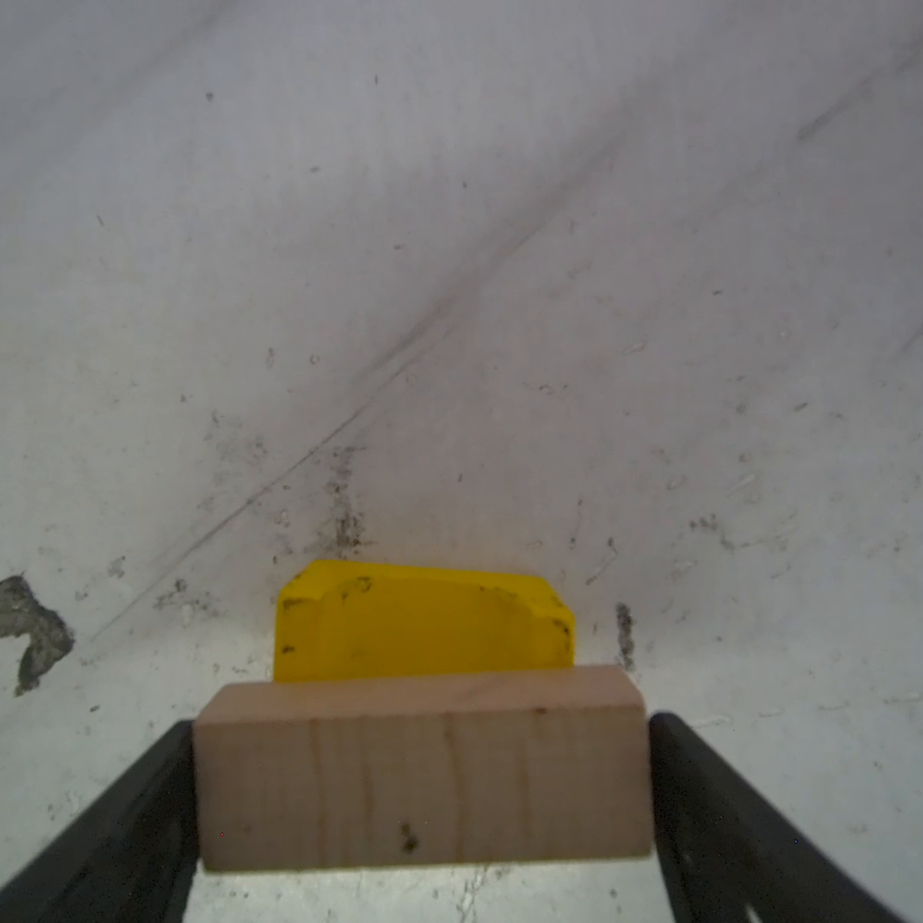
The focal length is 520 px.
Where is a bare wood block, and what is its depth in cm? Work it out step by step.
Pixel: (468, 767)
Edges: (196, 781), (649, 759)
Span in the image = √((649 - 196)² + (781 - 759)²) = 454 px
Real span ≈ 7.2 cm
Depth = focal length × real span / span in the image = 520 × 7.2 / 454 = 8.2 cm
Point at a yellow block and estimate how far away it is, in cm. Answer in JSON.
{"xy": [365, 620], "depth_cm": 10.8}
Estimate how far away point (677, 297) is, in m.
0.127
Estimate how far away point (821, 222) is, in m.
0.125
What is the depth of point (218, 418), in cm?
13.1
